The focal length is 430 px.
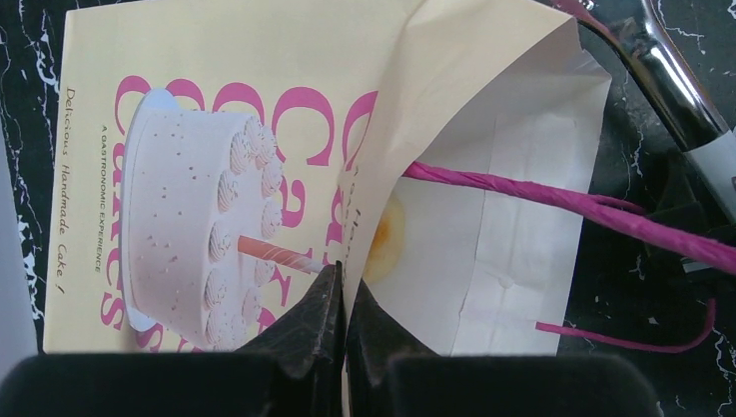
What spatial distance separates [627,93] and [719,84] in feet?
0.159

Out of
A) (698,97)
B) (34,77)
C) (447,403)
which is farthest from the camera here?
(34,77)

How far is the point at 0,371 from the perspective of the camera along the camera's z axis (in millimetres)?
392

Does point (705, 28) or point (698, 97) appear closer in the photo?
point (698, 97)

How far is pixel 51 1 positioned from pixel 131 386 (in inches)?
18.37

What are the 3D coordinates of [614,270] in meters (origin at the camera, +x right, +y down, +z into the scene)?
(0.157, 0.040, 0.280)

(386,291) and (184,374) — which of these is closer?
(184,374)

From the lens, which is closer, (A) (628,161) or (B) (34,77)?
(A) (628,161)

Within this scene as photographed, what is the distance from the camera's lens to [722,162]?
0.725ft

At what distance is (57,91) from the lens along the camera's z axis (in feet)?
1.210

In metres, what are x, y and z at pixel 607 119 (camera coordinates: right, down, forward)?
(0.150, -0.056, 0.278)

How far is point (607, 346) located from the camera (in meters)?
0.282

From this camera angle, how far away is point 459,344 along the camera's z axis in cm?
26.5

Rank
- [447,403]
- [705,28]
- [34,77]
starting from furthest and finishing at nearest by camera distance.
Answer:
[34,77]
[705,28]
[447,403]

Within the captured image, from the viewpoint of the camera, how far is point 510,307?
0.879ft

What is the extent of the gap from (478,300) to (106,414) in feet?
0.831

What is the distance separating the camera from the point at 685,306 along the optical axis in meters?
0.272

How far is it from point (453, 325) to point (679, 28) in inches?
8.83

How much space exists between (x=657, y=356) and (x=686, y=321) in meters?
0.028

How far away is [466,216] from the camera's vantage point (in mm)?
263

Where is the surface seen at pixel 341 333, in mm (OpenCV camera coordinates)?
(-6, 25, 87)

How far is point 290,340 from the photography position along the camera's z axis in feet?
0.269

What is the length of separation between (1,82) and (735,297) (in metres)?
0.597
